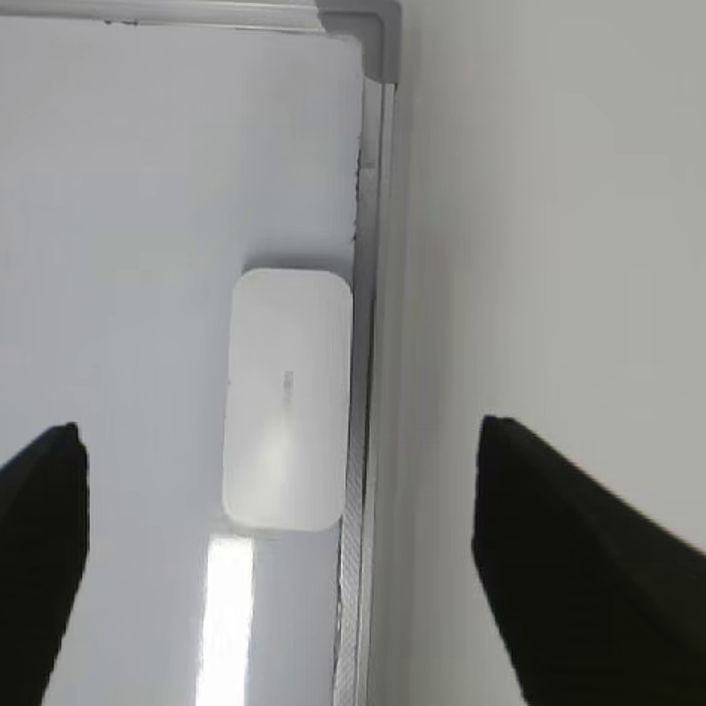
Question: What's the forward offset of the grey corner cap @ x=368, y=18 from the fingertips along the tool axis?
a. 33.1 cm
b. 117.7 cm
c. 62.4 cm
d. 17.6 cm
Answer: a

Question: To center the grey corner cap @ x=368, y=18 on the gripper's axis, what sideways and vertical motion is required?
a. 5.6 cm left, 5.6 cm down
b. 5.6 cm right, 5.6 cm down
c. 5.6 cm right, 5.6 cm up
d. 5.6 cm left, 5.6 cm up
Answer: c

